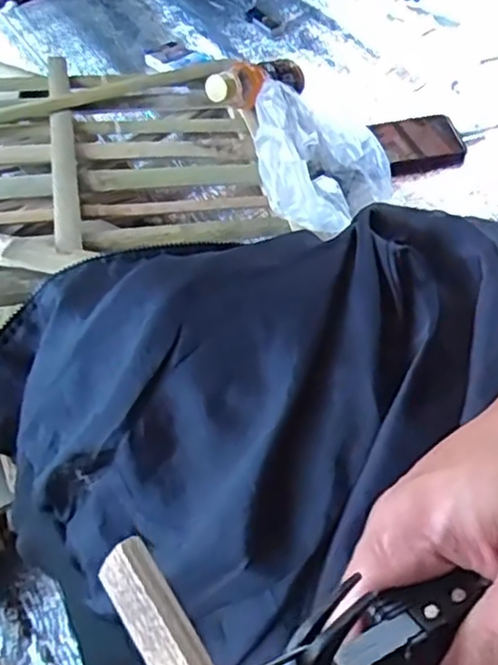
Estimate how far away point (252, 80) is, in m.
0.754
